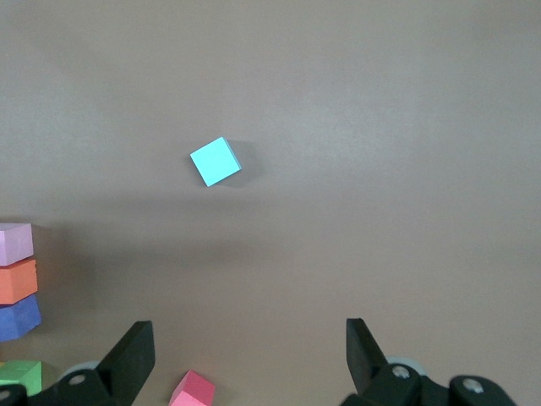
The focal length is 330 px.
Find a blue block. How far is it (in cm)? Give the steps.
Position in the image: (215, 160)
Endpoints: (198, 171), (232, 152)
Apparent size = √((232 − 198)² + (171 − 152)²) = 39 px
Physical size ≈ 6.2 cm
Depth = focal length × physical size / apparent size = 330 × 6.2 / 39 = 52.5 cm
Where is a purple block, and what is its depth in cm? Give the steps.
Position in the image: (15, 236)
Endpoints: (16, 223), (16, 260)
Apparent size = 260 − 223 = 37 px
Physical size ≈ 6.4 cm
Depth = focal length × physical size / apparent size = 330 × 6.4 / 37 = 57.1 cm
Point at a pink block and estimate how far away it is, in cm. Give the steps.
Position in the image: (194, 391)
Endpoints: (177, 387), (214, 387)
Apparent size = 214 − 177 = 37 px
Physical size ≈ 7.1 cm
Depth = focal length × physical size / apparent size = 330 × 7.1 / 37 = 63.3 cm
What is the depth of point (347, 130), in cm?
57.4
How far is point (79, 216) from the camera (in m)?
0.590
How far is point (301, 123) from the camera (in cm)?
57.2
